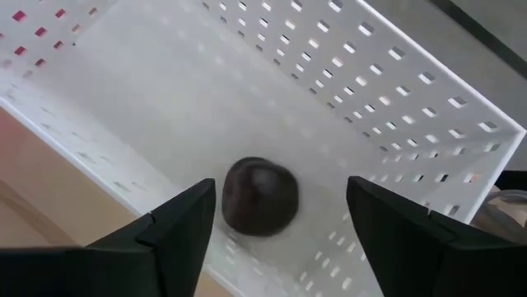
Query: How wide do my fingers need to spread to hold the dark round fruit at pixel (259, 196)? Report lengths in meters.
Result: Approximately 0.062 meters
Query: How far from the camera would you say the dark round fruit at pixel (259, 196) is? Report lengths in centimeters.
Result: Approximately 20.1 centimeters
